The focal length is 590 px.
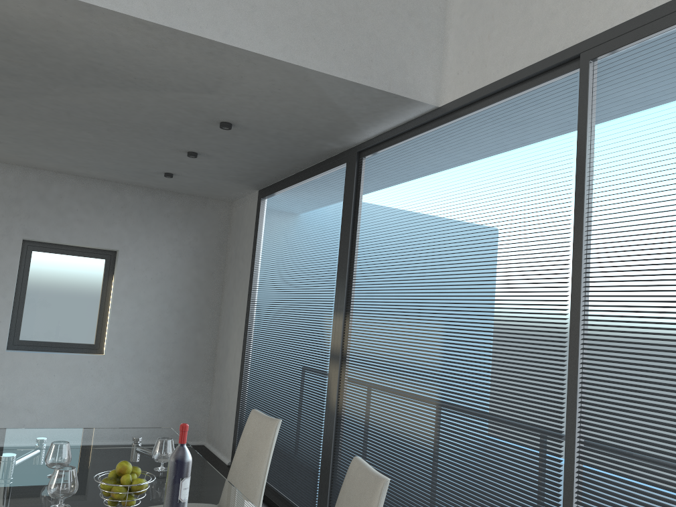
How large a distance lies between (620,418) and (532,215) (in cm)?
94

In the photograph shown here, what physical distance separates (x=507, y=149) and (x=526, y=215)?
1.24 ft

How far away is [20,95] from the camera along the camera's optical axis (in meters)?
3.77

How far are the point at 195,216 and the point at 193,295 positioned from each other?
2.88ft

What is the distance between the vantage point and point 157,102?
369 centimetres

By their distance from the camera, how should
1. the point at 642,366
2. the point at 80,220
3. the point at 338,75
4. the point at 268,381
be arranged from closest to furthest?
1. the point at 642,366
2. the point at 338,75
3. the point at 268,381
4. the point at 80,220

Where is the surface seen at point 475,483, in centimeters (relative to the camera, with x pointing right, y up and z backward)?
(64, -107, -276)

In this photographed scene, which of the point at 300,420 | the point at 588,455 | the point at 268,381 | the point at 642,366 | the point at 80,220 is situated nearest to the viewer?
the point at 642,366

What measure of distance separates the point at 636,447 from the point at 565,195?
1.02 m

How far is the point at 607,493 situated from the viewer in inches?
83.0

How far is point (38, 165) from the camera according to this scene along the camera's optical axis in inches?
226

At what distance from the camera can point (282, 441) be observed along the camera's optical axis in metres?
4.73

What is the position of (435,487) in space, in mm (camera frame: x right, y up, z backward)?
(488, -1169, -2964)

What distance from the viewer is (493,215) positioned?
112 inches

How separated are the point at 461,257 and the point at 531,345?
657 mm

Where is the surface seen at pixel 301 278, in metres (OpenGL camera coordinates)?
(-0.30, -0.21, -4.82)

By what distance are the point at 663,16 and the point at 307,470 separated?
11.5ft

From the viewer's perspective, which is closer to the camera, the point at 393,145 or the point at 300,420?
the point at 393,145

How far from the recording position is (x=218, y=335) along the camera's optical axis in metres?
6.60

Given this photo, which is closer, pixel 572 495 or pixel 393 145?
pixel 572 495

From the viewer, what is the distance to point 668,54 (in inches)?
83.7

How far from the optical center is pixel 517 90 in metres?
2.84
